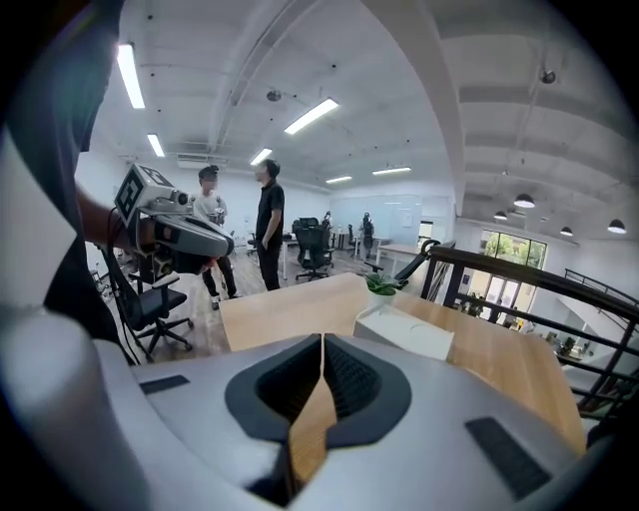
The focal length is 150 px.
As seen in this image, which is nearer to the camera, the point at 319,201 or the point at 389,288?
the point at 389,288

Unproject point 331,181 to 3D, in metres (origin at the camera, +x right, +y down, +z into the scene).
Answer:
(0.434, -3.145, 5.661)

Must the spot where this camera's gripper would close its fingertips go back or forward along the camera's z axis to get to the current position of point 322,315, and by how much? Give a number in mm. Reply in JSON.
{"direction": "forward", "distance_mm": 430}

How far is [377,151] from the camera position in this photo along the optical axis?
3.963 m

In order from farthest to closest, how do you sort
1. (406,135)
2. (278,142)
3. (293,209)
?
(293,209), (278,142), (406,135)

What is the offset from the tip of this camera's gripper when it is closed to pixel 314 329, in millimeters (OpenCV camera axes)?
(-16, 174, 350)

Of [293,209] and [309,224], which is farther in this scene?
[293,209]

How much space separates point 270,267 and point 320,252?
3.923 ft

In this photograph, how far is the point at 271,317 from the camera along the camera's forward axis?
49.8cm

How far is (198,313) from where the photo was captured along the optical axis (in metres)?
1.526

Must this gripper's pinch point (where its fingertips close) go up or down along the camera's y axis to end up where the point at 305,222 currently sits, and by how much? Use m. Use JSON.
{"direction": "up", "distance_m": 0.631}

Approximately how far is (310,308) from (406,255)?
84.18 inches

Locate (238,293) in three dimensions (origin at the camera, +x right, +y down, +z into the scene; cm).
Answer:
(-129.3, 54.4, 214.2)

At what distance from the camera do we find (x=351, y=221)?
5.713m

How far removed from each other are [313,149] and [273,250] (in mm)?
4333

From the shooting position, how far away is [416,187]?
4168 millimetres

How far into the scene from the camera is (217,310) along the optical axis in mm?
1662

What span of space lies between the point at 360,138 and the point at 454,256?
14.239 feet

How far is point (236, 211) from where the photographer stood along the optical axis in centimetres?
454.9

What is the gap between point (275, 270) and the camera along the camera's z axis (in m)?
1.552

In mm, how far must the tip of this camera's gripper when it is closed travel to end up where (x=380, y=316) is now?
383

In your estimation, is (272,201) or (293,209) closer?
(272,201)

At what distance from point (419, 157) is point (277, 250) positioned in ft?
16.118

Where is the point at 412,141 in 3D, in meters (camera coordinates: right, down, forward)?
(2.450, -3.158, 3.048)

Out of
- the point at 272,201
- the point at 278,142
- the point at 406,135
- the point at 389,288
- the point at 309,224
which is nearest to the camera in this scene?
the point at 389,288

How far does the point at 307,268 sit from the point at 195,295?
74.83 inches

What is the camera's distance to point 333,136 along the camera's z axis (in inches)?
135.85
